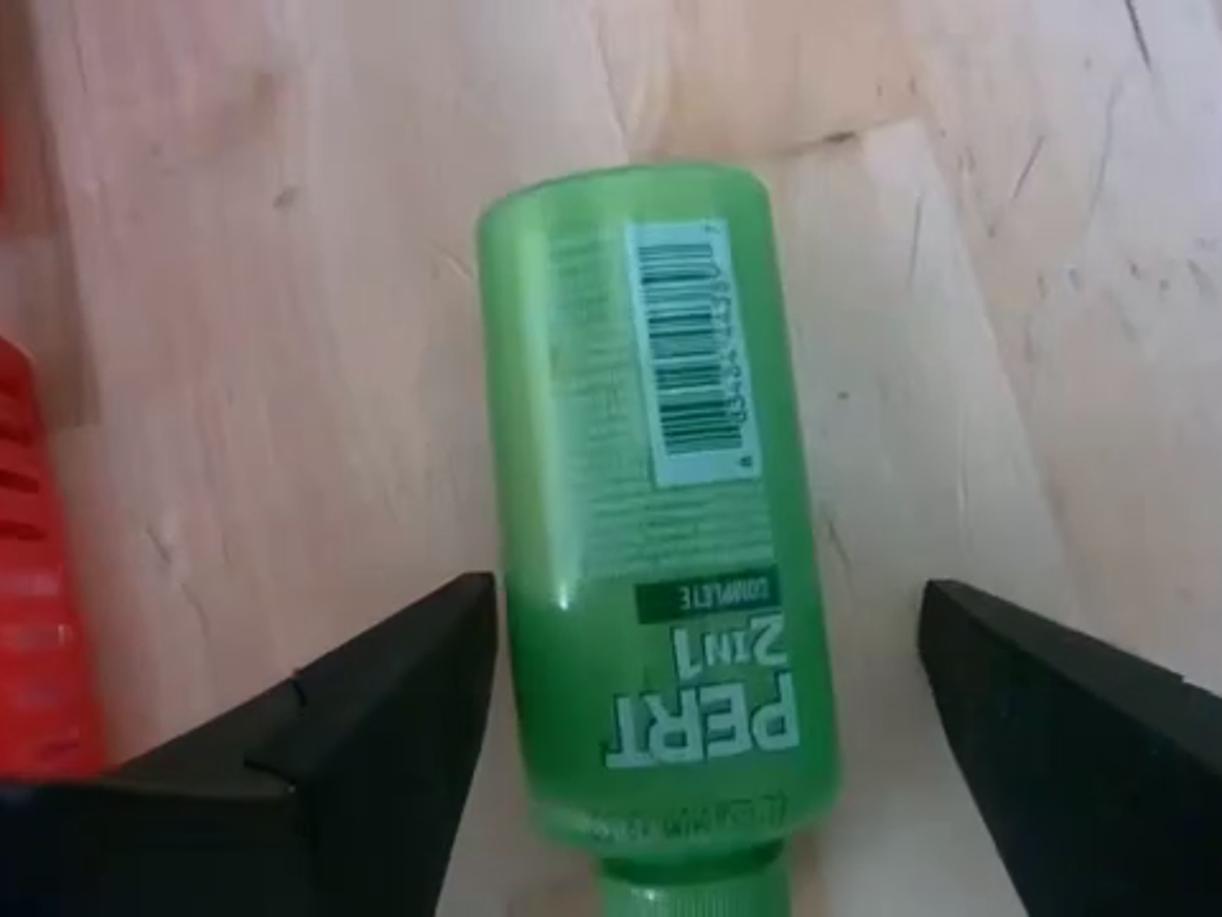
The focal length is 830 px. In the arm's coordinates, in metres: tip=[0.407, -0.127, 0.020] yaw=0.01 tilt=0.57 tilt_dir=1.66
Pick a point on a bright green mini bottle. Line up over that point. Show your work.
Bright green mini bottle: at (650, 485)
Where the gripper would land: (712, 609)
Offset right in the picture ≈ -0.007 m
Offset up in the picture ≈ 0.013 m
Picture right, in the arm's axes = (cos(yaw), sin(yaw)) = (cos(0.01), sin(0.01)) = (1.000, 0.010)
Picture up, in the arm's axes = (-sin(yaw), cos(yaw)) = (-0.010, 1.000)
Move = offset right × picture right + offset up × picture up = -0.007 × (1.000, 0.010) + 0.013 × (-0.010, 1.000) = (-0.007, 0.013) m
New position = tip + move = (0.407, -0.127) + (-0.007, 0.013) = (0.400, -0.114) m
Distance to move = √((-0.007)² + 0.013²) = 0.015 m
Already lined up (within 0.02 m)? 0.015 < 0.02, so yes
